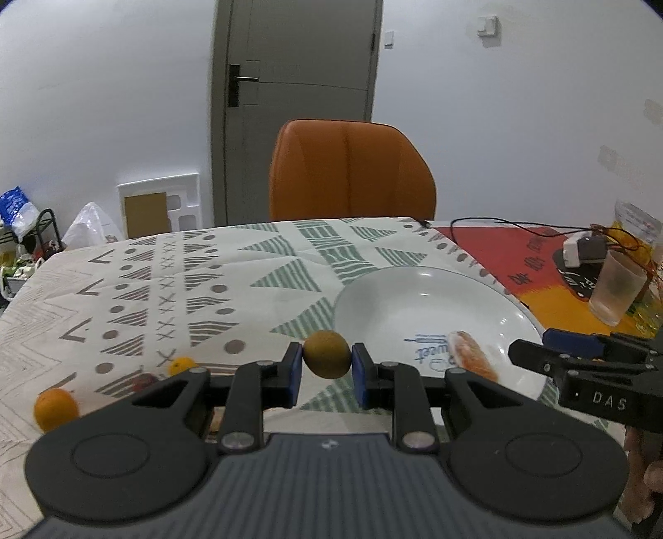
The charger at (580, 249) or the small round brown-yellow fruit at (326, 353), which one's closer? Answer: The small round brown-yellow fruit.
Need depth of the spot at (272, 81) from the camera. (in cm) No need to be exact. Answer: Approx. 136 cm.
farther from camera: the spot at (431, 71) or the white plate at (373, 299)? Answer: The spot at (431, 71).
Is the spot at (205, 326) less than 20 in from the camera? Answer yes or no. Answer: Yes.
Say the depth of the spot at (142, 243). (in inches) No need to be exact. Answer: Approx. 16 in.
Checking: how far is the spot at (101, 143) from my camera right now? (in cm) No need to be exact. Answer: Approx. 119 cm.
